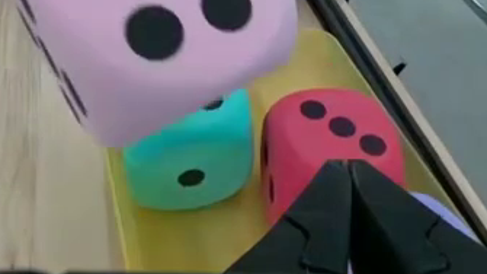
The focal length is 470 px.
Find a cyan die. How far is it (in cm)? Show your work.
Pixel: (189, 162)
Edges: (132, 193), (252, 133)
Span in the image = √((252 − 132)² + (193 − 133)²) = 134 px
Physical span ≈ 8.4 cm
Distance from the camera = focal length × physical span / span in the image = 470 × 8.4 / 134 = 29.5 cm
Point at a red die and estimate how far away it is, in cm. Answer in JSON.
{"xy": [327, 124], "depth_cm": 29.2}
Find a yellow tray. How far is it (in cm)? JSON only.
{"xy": [173, 241], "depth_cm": 31.0}
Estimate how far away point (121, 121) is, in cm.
14.7
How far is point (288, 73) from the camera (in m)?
0.44
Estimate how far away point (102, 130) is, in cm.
14.9
